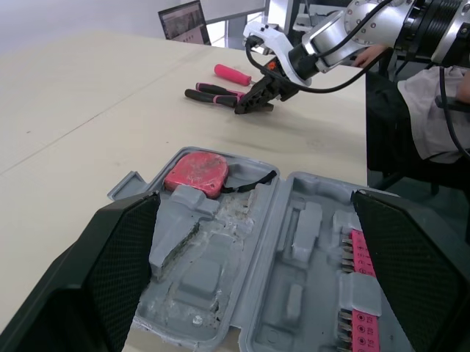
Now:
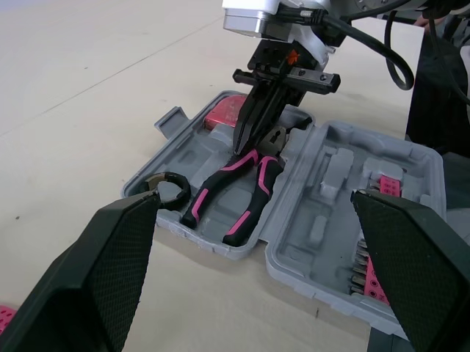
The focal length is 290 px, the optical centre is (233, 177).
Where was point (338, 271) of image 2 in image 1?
[321, 350]
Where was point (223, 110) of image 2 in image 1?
[184, 169]
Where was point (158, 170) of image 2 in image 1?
hidden
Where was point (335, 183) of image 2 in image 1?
[306, 245]
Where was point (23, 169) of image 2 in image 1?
out of view
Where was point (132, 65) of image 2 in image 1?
[85, 122]
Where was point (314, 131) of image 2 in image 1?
[280, 185]
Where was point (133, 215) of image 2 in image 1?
on the gripper
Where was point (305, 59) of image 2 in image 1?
moved
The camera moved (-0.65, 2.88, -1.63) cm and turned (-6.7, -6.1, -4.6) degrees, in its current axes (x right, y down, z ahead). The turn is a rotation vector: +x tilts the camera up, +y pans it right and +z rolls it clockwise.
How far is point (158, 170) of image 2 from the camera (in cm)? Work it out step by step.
In image 1: hidden, so can't triangulate
Estimated depth ~ 27.1 cm
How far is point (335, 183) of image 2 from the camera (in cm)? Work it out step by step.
In image 1: (306, 245)
Lens distortion: small
Corrected for the turn = (306, 245) rotated by (6.7, 6.1, 4.6) degrees = (333, 219)
Parallax in y = 219 - 183 = 36 px
Pixels from centre = 219 - 177 = 42 px
Depth = (focal length * move down - pixels from centre * move ahead) / parallax = (290 * 2.88 - 42 * (-1.63)) / 36 = (835.2 - (-68.46)) / 36 = 903.66 / 36 = 25.1 cm
